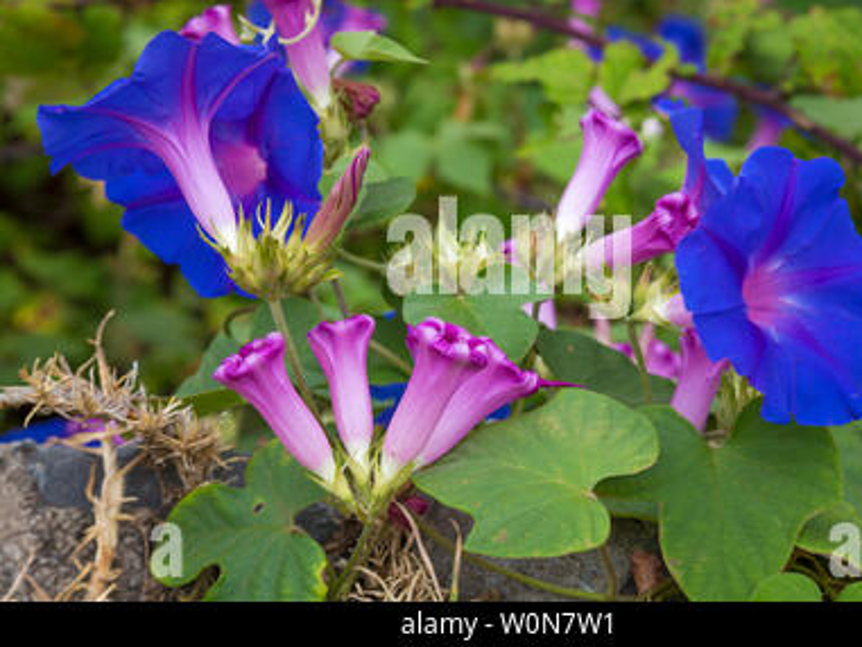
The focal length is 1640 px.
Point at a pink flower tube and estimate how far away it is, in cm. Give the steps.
Pixel: (428, 387)
Endpoints: (385, 480), (458, 326)
Size in pixels = √((458 - 385)² + (480 - 326)²) = 170 px
Actual size ≈ 4.6 cm
Depth = focal length × actual size / size in pixels = 1640 × 4.6 / 170 = 44.4 cm
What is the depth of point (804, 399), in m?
0.45
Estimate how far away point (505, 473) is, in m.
0.45
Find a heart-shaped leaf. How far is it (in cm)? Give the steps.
Pixel: (544, 476)
Endpoints: (455, 507), (652, 426)
Size in pixels = √((652 - 455)² + (507 - 426)²) = 213 px
Actual size ≈ 5.9 cm
Depth = focal length × actual size / size in pixels = 1640 × 5.9 / 213 = 45.4 cm
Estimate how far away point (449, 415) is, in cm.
45.5
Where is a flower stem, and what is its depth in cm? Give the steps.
Pixel: (512, 573)
Endpoints: (415, 521), (618, 598)
Size in pixels = √((618 - 415)² + (598 - 521)²) = 217 px
Actual size ≈ 6.3 cm
Depth = focal length × actual size / size in pixels = 1640 × 6.3 / 217 = 47.6 cm
